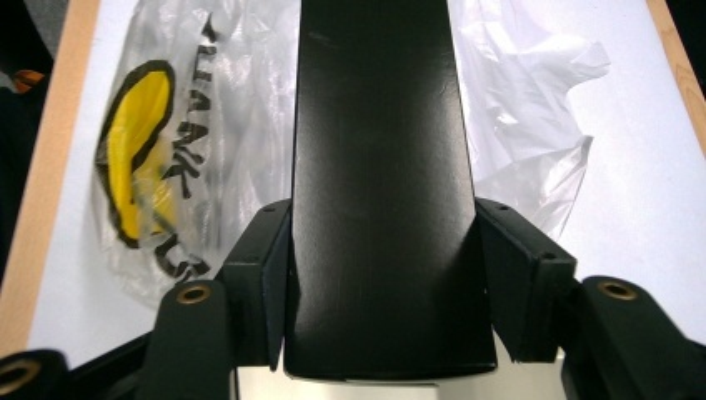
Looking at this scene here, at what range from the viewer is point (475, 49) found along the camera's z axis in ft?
0.885

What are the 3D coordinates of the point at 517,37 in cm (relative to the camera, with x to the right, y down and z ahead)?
(12.1, -11.9, 26.5)

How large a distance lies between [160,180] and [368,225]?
0.148 metres

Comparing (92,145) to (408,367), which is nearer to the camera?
(408,367)

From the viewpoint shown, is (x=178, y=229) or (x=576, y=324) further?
(x=178, y=229)

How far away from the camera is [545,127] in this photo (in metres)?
0.228

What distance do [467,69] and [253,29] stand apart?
0.155 metres

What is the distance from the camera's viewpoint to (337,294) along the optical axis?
0.083m

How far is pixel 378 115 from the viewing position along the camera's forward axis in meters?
0.102

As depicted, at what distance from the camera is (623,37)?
0.356 m

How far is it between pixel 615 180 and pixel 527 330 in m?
0.300

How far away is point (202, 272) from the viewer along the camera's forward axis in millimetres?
166

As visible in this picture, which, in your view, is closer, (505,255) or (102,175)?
(505,255)

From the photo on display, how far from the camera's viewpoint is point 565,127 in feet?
0.741

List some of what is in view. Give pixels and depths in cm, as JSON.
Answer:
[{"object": "dark box", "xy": [378, 182], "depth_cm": 9.3}]

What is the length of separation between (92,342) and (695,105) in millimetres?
527

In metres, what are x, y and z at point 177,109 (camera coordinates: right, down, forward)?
(-0.104, -0.054, 0.215)

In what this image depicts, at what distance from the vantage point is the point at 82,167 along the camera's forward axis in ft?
0.736
